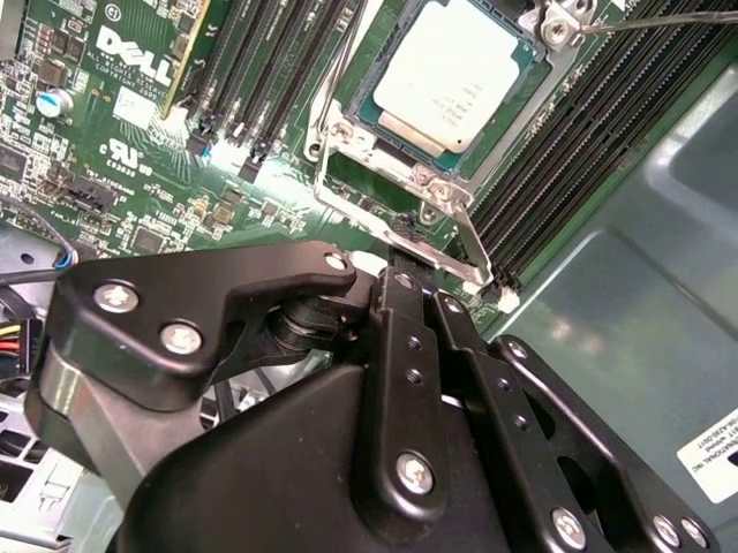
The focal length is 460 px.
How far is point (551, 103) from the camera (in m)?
0.176
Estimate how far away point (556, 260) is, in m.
0.210
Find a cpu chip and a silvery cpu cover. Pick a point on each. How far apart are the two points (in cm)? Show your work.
Cpu chip: pixel (453, 70), depth ~ 16.2 cm
Silvery cpu cover: pixel (349, 136), depth ~ 17.3 cm
Offset in the image plane ~ 4.3 cm
Depth offset = 17.3 - 16.2 = 1.1 cm
Total distance = sqrt(offset in the image plane**2 + depth offset**2) = sqrt(4.3**2 + 1.1**2) = 4.4 cm
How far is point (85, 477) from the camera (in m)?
0.156
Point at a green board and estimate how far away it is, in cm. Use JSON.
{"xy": [150, 174], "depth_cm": 18.5}
